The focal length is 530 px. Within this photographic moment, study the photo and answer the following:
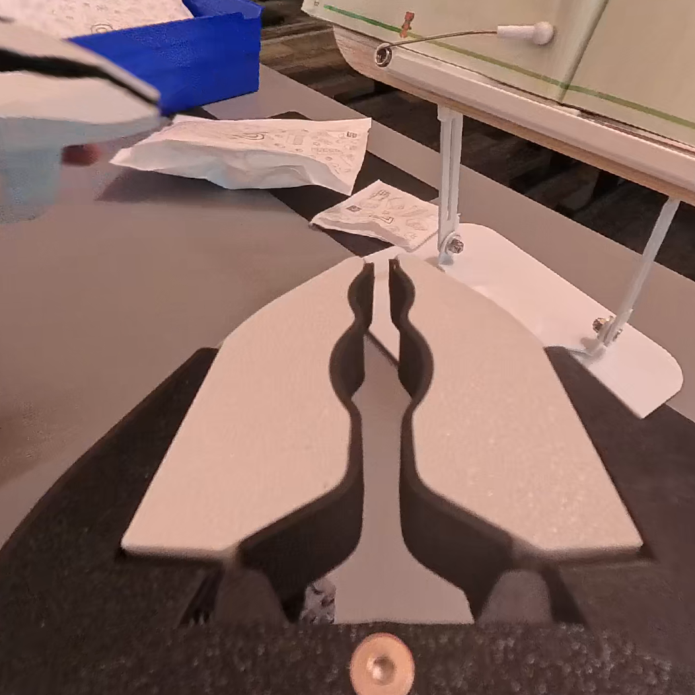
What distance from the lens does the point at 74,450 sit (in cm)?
31.3

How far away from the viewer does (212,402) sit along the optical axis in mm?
87

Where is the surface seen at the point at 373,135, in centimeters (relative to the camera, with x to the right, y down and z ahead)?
(3.2, -25.3, 60.5)

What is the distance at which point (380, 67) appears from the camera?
29.4 cm

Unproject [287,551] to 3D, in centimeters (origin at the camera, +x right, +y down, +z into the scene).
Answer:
(-0.7, 2.5, 7.1)

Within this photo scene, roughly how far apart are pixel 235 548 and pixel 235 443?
17 mm

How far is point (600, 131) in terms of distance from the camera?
0.728ft

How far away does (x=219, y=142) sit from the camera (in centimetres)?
46.1

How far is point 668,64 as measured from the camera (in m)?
0.205

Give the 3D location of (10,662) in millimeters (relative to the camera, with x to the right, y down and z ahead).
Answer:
(-33, 31, 59)

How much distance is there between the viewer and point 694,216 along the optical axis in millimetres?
1775

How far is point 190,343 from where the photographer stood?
1.216 ft

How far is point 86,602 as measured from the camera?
6.4cm

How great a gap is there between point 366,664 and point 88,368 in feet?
1.127
